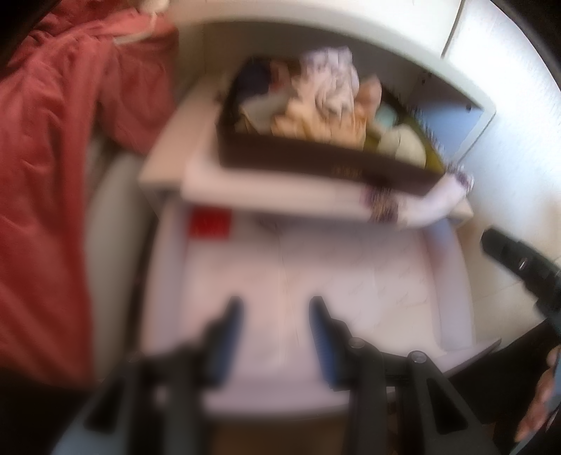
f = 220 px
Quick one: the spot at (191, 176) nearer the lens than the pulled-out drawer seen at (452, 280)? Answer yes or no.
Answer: yes
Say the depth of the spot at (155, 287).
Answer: 7.8 inches
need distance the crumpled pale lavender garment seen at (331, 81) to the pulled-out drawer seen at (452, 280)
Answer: 14.0 inches
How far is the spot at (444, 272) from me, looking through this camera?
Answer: 11.5 inches
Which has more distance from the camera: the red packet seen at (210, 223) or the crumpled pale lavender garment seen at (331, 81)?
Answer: the red packet
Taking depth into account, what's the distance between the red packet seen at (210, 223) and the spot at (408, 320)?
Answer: 13.3 inches
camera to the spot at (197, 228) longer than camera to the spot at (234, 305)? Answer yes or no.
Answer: yes
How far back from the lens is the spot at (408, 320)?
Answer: 10.8 inches
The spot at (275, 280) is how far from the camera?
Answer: 10.8 inches
